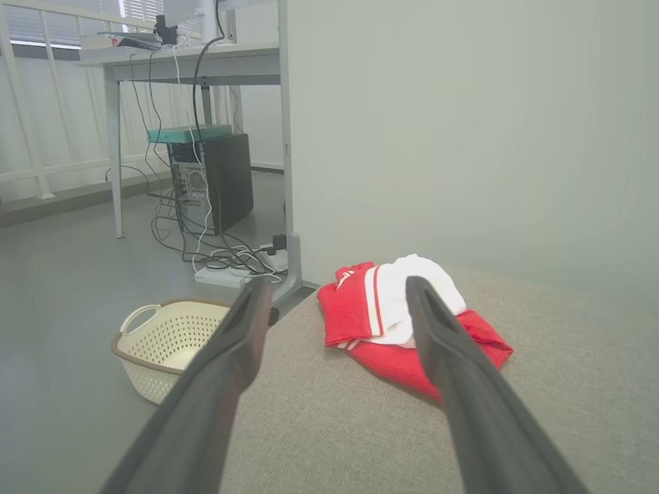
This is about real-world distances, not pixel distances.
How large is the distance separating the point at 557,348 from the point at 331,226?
71.2 cm

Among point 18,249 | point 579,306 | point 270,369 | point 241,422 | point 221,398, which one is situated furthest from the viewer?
point 18,249

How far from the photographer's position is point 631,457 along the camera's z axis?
0.715ft

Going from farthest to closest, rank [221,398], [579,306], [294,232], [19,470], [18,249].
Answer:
[18,249] → [294,232] → [19,470] → [579,306] → [221,398]

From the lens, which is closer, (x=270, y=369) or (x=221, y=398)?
(x=221, y=398)

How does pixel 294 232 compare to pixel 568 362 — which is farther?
pixel 294 232

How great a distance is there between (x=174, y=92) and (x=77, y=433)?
211.3 centimetres

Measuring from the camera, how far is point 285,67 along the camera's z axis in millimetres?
882

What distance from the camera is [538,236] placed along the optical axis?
2.367ft

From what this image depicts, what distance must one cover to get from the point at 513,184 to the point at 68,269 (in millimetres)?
1597

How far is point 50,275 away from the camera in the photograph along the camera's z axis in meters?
1.316

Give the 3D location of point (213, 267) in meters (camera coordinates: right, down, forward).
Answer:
(-0.457, 0.083, 1.350)

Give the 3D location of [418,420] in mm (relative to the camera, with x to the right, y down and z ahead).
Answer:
(72, 141, 261)

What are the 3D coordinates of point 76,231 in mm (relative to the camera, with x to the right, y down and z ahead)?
(-1315, -79, 1779)

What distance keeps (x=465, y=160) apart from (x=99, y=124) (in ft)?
7.615

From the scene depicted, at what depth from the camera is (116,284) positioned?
1.256 metres

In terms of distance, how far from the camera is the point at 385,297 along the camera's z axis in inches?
13.89

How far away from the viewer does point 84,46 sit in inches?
47.73

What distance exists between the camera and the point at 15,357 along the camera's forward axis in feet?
2.896

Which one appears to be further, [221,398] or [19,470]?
[19,470]

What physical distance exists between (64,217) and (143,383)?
5.861 ft

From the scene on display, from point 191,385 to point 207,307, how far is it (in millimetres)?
852

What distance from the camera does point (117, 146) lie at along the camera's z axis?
4.862 feet
